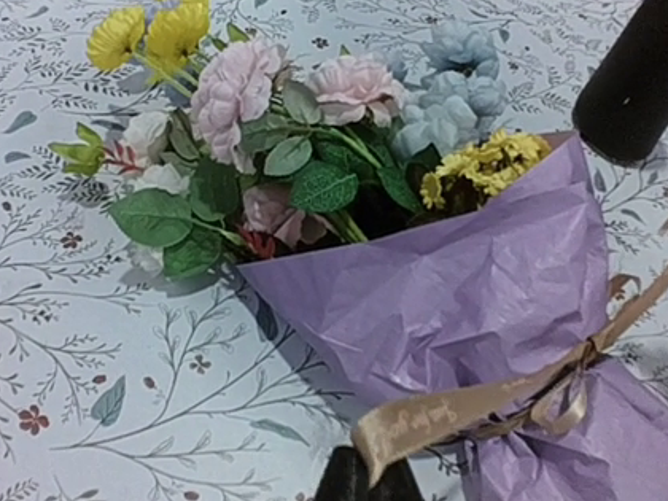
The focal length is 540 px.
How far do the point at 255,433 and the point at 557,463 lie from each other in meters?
0.169

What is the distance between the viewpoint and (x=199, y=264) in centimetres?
33.0

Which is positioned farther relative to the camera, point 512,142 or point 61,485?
point 512,142

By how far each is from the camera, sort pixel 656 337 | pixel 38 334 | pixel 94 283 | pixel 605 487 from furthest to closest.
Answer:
pixel 656 337 → pixel 94 283 → pixel 38 334 → pixel 605 487

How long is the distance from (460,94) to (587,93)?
19.3cm

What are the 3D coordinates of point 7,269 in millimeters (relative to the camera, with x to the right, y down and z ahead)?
(-222, 18, 324)

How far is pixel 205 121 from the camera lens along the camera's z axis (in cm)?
28.1

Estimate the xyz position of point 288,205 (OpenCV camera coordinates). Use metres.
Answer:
(-0.027, -0.026, 0.317)

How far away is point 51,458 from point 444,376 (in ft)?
0.737

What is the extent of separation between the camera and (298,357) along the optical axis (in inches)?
13.02

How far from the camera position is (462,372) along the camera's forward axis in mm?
271

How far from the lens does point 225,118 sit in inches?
10.82

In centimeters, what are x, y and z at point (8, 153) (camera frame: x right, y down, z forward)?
(-25.9, -7.0, 37.3)

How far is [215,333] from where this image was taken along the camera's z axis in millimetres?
330

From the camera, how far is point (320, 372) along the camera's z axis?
328 millimetres

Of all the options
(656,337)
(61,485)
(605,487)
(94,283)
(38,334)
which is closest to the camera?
(605,487)

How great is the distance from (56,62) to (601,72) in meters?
0.514

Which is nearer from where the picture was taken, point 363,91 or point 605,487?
point 605,487

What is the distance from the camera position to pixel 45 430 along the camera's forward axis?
0.908ft

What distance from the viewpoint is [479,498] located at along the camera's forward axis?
296mm

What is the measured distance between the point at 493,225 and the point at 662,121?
0.993ft

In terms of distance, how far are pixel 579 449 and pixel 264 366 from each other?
186 millimetres
